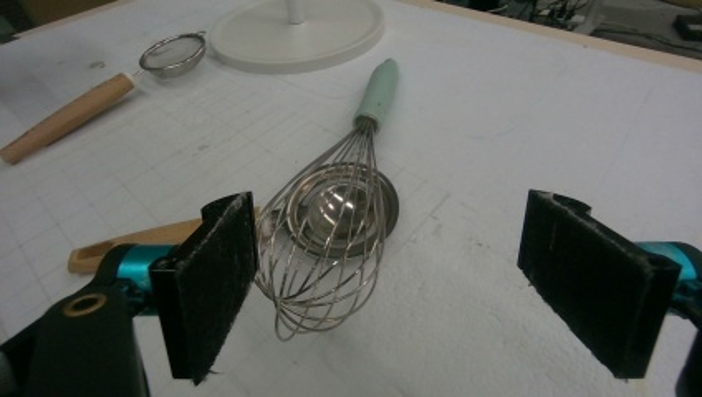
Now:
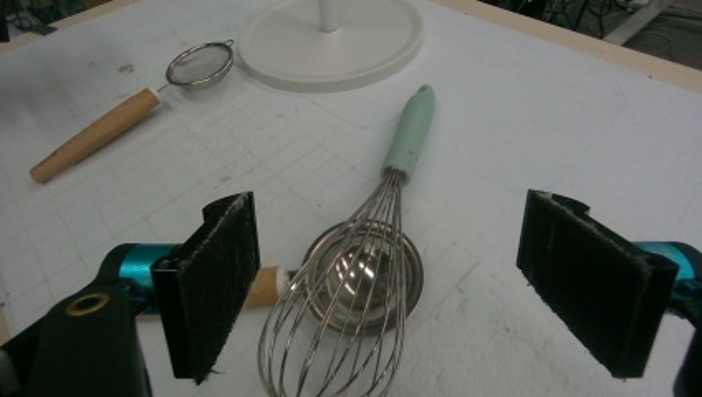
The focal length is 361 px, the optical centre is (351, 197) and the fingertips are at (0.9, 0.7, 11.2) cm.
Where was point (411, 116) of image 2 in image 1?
[377, 80]
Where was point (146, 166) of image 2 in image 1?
[122, 142]
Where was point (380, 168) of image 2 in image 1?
[351, 128]
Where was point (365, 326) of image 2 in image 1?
[347, 250]
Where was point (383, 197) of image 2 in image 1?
[356, 145]
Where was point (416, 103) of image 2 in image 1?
[381, 71]
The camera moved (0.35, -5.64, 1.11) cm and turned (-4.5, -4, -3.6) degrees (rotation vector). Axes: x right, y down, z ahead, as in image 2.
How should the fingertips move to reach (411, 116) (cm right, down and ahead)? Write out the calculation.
Match in image 1: (377, 80)
Lens distortion: small
Without the rotation = (377, 80) rotated by (4.5, 4, 3.6) degrees = (412, 49)
Shift in y = 49 - 116 = -67 px
Pixels from centre = 49 - 197 = -148 px
Depth = (focal length · move down - pixels from centre · move ahead) / shift = (361 · (-5.64) - (-148) · 1.11) / (-67) = (-2036.04 - (-164.28)) / (-67) = -1871.76 / (-67) = 27.9 cm
Right of the camera = (x - centre x) · depth / focal length = (411 - 351) · 27.9 / 361 = 4.6 cm
Down from the camera = (y - centre y) · depth / focal length = (116 - 197) · 27.9 / 361 = -6.3 cm
From the fingertips = (right, down, depth) - fingertips = (4.6, -6.3, 27.9) - (0.9, 0.7, 11.2) = (3.7, -7.0, 16.7) cm
Between the fingers? no
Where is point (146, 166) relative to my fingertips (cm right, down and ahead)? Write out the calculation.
Match in image 1: (122, 142)
Lens distortion: small
Without the rotation = (122, 142) rotated by (4.5, 4, 3.6) degrees = (157, 102)
Shift in y = 102 - 166 = -64 px
Pixels from centre = 102 - 197 = -95 px
Depth = (focal length · move down - pixels from centre · move ahead) / shift = (361 · (-5.64) - (-95) · 1.11) / (-64) = (-2036.04 - (-105.45)) / (-64) = -1930.59 / (-64) = 30.2 cm
Right of the camera = (x - centre x) · depth / focal length = (146 - 351) · 30.2 / 361 = -17.1 cm
Down from the camera = (y - centre y) · depth / focal length = (166 - 197) · 30.2 / 361 = -2.6 cm
From the fingertips = (right, down, depth) - fingertips = (-17.1, -2.6, 30.2) - (0.9, 0.7, 11.2) = (-18.0, -3.3, 19.0) cm
Between the fingers? no
